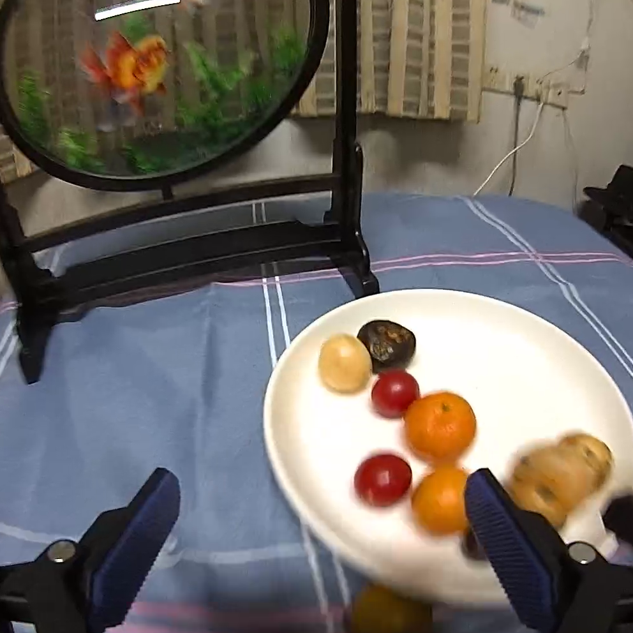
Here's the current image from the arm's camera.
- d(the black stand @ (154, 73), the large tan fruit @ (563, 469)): 15.3in.
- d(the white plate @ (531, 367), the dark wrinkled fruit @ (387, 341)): 4.8in.
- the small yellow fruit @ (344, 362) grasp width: 1.4in.
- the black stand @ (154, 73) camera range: 9.3in.
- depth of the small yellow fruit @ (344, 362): 10.2in.
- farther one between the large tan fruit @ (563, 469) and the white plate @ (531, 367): The white plate.
